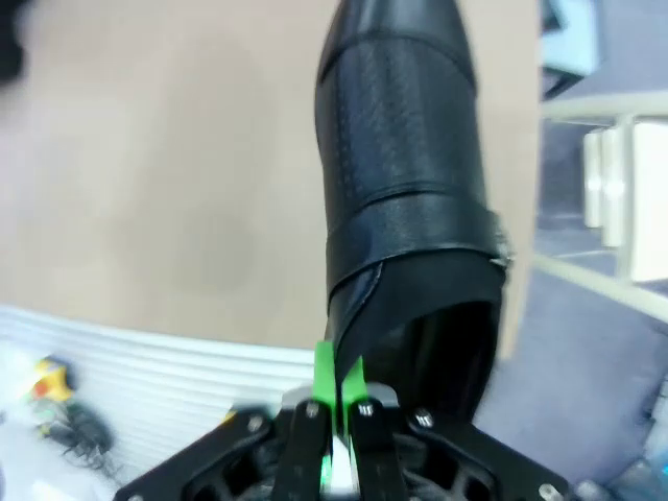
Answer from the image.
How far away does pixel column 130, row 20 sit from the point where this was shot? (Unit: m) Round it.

roughly 0.34m

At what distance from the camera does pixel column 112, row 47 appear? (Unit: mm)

roughly 352mm

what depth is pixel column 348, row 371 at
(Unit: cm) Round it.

roughly 12cm

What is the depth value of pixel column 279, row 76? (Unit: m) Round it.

roughly 0.35m

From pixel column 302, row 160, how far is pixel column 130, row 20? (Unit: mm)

roughly 279mm

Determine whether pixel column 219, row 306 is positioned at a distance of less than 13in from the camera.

no

